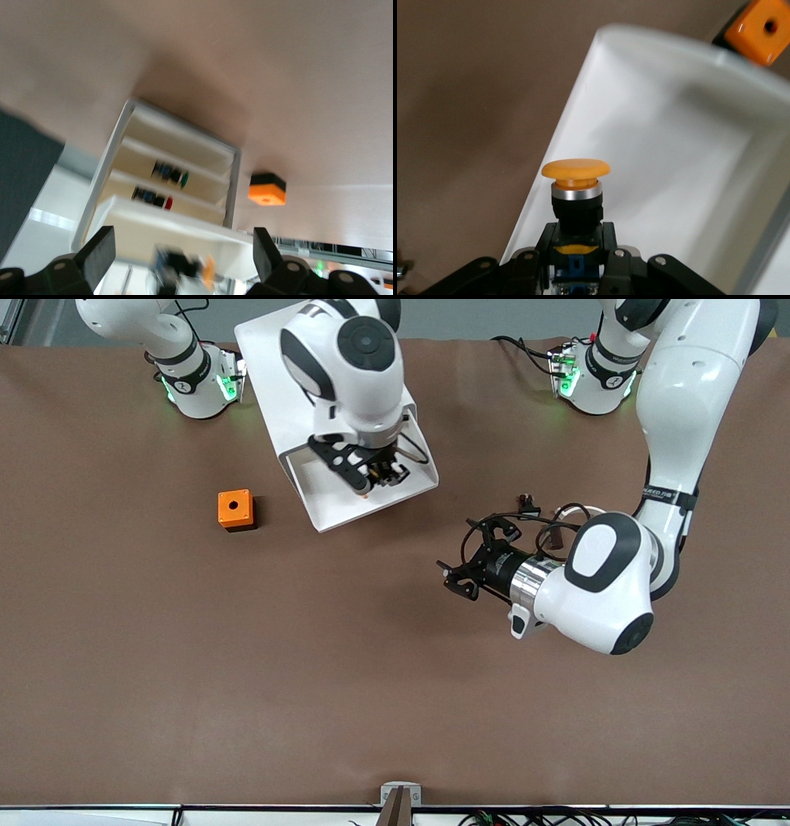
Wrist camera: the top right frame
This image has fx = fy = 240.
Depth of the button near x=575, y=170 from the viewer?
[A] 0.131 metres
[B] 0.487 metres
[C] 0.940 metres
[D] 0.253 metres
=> A
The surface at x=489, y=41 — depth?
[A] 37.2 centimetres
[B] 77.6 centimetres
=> A
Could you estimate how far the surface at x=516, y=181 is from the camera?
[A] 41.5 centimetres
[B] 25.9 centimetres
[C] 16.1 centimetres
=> A
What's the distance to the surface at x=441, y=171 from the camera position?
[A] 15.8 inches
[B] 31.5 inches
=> A
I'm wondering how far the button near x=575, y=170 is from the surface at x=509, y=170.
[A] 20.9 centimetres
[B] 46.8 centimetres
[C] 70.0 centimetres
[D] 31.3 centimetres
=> D
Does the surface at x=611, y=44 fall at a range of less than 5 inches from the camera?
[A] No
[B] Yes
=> A
